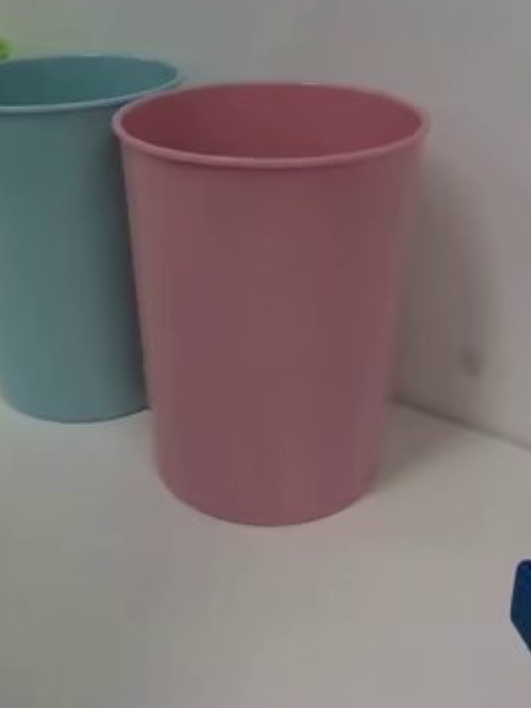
Tell me the distance from the camera to the point at [19, 234]. Roughly is fine. Reply in plain English.
Answer: Estimated at 48 centimetres.
Tell me the distance from the camera to the point at [505, 350]. Roughly is fine. Reply in plain English.
Answer: Estimated at 52 centimetres.
Tell me the distance from the camera to the point at [525, 383]. Roughly is fine. Reply in plain English.
Answer: Estimated at 52 centimetres.
Tell me the distance from the camera to the point at [373, 268]. Roughly is fine. Reply in plain English.
Answer: Estimated at 40 centimetres.
Tell me the distance from the camera to the point at [326, 684]. Roughly is fine. Reply in plain English.
Answer: Estimated at 37 centimetres.
Tell me the distance from the camera to the point at [115, 300]. Roughly is fine. Reply in plain English.
Answer: Estimated at 51 centimetres.
